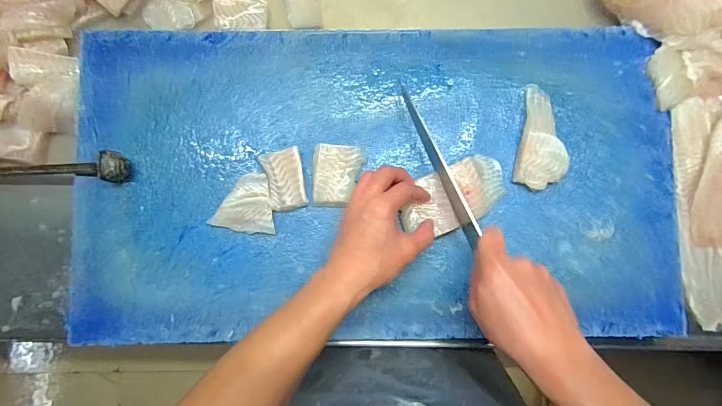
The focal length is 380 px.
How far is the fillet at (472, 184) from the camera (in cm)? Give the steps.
Edges: (400, 220), (502, 174)
True size ≈ 13.0 cm
Apparent size = √((502 − 400)² + (220 − 174)²) = 112 px
Distance = focal length × true size ÷ apparent size = 380 × 13.0 ÷ 112 = 44.1 cm
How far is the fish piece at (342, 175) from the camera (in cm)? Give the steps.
Edges: (339, 145), (339, 207)
True size ≈ 7.4 cm
Apparent size = 207 − 145 = 62 px
Distance = focal length × true size ÷ apparent size = 380 × 7.4 ÷ 62 = 45.4 cm
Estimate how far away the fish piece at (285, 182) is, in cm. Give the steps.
Edges: (277, 151), (293, 210)
True size ≈ 7.2 cm
Apparent size = √((293 − 277)² + (210 − 151)²) = 61 px
Distance = focal length × true size ÷ apparent size = 380 × 7.2 ÷ 61 = 44.9 cm
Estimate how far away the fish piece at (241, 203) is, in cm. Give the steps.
Edges: (207, 222), (274, 222)
True size ≈ 7.9 cm
Apparent size = 274 − 207 = 67 px
Distance = focal length × true size ÷ apparent size = 380 × 7.9 ÷ 67 = 44.8 cm
